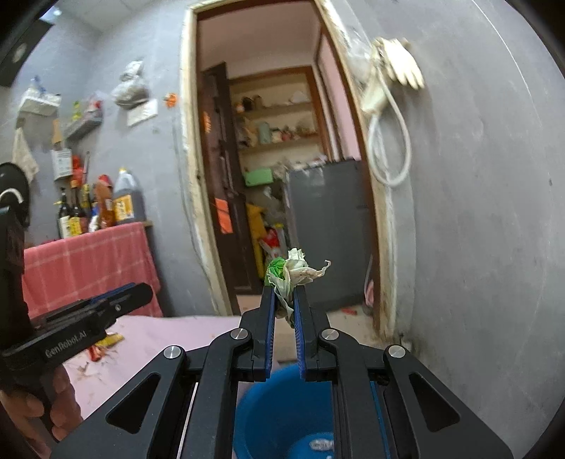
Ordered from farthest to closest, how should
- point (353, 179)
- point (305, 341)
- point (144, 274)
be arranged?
point (353, 179) > point (144, 274) > point (305, 341)

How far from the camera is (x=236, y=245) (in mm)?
1626

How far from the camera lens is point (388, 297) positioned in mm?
828

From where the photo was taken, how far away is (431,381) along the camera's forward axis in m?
0.044

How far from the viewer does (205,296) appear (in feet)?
2.768

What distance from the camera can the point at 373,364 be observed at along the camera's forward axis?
6.3 cm

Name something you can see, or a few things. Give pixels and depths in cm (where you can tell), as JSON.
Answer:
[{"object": "blue bucket", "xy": [283, 406], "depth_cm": 32.3}, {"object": "red-clothed shelf", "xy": [88, 268]}, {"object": "crumpled green-and-white wrapper", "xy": [293, 272], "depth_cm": 12.0}]

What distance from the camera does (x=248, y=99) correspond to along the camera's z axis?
74.35 inches

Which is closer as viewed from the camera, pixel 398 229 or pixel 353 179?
pixel 398 229

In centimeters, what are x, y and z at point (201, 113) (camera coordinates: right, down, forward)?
(-35.3, -54.6, 81.4)

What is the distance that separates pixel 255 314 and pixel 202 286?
820 mm

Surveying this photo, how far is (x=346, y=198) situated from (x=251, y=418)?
3.550ft

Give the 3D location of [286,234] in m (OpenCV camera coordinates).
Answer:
(0.052, -0.008, 1.773)

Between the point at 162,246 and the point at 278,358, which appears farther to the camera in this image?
the point at 278,358

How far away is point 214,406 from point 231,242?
161.9 centimetres

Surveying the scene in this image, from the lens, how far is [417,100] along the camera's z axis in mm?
507

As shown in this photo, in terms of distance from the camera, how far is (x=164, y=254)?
815mm

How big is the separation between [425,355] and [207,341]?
0.867 m
